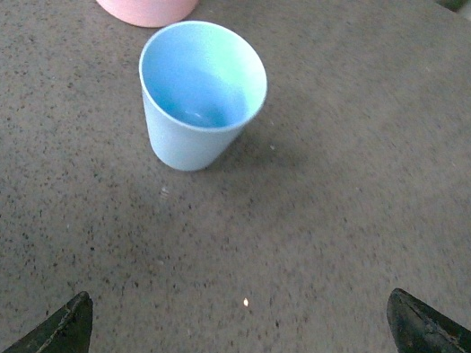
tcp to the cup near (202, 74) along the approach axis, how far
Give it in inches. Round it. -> Looks like 8 in.
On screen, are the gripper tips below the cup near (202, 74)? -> Yes.
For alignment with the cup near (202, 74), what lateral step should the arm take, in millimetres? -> It's 13 mm to the left.
